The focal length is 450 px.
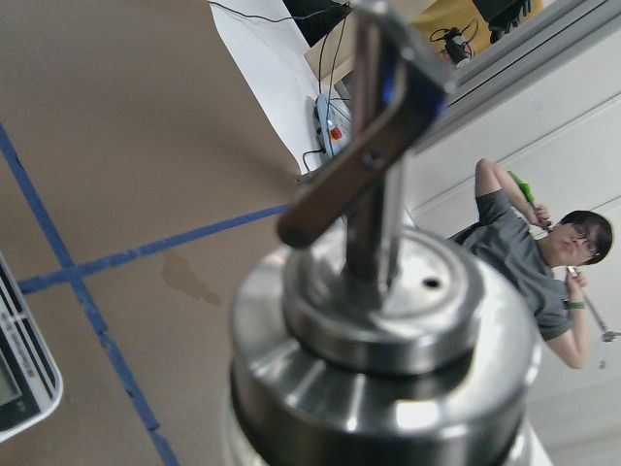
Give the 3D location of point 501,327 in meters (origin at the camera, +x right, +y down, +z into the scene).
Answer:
(0.050, 0.025, 0.118)

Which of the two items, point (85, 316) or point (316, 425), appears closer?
point (316, 425)

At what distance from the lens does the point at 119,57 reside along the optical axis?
489 mm

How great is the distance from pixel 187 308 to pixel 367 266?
12.07 inches

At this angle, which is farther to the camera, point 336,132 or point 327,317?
point 336,132

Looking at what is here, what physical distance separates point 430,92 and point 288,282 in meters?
0.06

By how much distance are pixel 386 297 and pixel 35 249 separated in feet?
0.95

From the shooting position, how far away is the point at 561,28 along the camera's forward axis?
49.8 cm

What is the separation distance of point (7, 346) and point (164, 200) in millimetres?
208

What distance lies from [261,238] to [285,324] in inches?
16.13

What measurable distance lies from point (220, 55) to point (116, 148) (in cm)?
31.1

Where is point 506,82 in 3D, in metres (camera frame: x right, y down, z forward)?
(0.236, -0.181, 0.543)

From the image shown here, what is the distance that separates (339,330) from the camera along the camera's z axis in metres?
0.11

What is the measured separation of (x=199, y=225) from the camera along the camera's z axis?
0.46m

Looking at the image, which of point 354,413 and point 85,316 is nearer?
point 354,413

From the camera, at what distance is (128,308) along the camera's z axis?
348 mm

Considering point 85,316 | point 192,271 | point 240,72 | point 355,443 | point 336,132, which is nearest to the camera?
point 355,443

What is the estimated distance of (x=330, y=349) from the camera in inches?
4.26

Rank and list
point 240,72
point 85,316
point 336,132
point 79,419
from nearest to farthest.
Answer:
1. point 79,419
2. point 85,316
3. point 240,72
4. point 336,132

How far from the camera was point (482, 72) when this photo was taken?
21.63 inches

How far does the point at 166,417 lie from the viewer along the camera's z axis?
1.080 feet

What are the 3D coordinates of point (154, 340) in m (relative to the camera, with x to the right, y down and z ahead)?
(-0.123, 0.086, 0.353)

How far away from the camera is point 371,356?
0.10 meters
